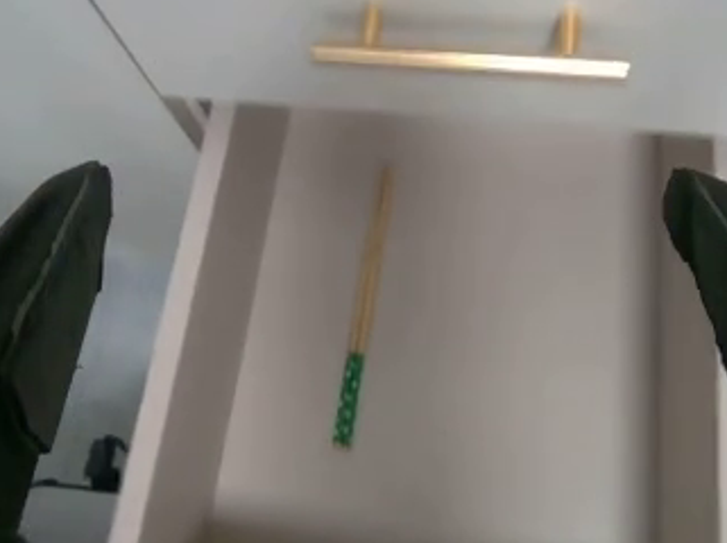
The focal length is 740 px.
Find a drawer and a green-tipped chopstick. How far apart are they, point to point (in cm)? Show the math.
Drawer: at (485, 501), depth ≈ 53.2 cm
Green-tipped chopstick: at (345, 426), depth ≈ 56.4 cm
Difference across the image ≈ 11.0 cm
Depth difference = 56.4 − 53.2 = 3.2 cm
Straight-line distance = √(difference across the image² + depth difference²) = √(11.0² + 3.2²) = 11.5 cm
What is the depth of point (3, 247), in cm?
10.3
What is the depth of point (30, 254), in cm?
10.4
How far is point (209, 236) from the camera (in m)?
0.533
